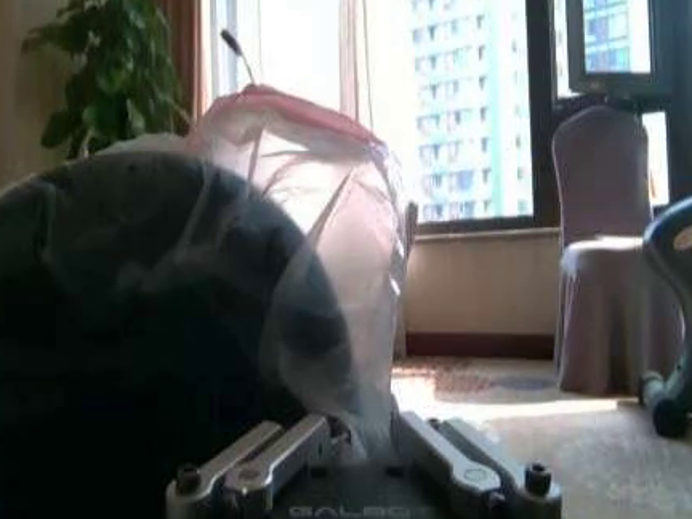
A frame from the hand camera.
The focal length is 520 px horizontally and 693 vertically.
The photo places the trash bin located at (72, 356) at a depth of 0.183 m.
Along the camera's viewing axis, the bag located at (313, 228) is 0.210 m out.
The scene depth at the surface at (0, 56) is 2.566 m.
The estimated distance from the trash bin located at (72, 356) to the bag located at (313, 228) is 0.096 m.
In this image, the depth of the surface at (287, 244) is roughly 0.202 m.
